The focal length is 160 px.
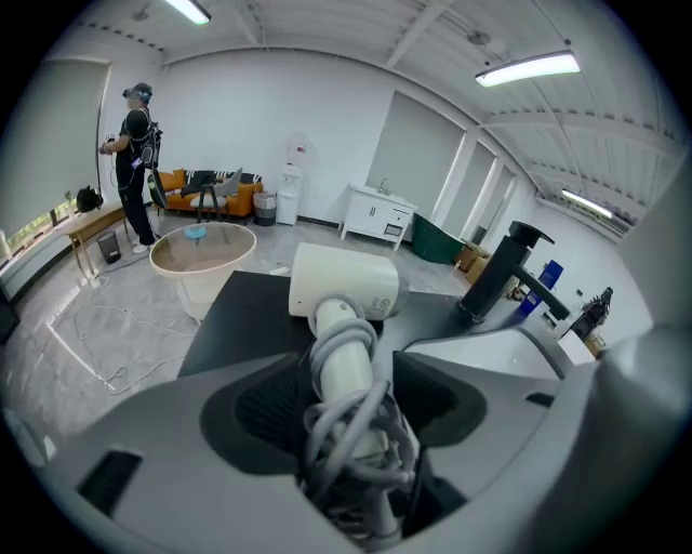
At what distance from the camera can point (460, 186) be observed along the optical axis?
2570 mm

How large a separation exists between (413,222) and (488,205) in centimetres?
223.7

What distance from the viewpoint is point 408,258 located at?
8.227 ft

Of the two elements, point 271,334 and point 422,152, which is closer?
point 271,334

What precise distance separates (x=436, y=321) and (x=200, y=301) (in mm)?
974

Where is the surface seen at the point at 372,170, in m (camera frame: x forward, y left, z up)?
(2.339, -0.408, 1.702)

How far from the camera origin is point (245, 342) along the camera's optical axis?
0.412ft

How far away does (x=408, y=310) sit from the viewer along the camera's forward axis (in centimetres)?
21.7

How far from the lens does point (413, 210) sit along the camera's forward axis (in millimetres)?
2278

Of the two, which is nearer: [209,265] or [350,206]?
[209,265]

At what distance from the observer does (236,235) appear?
985 millimetres

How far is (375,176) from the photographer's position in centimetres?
240.4

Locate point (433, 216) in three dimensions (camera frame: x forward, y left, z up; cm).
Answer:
(290.1, -169.5, 117.0)

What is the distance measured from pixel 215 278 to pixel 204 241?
1.171 ft

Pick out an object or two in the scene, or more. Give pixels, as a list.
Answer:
- hair dryer (344, 285)

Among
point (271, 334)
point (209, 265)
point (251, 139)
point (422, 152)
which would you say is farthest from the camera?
point (422, 152)

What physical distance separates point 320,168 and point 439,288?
2.413 metres

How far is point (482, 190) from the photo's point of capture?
263.7 cm
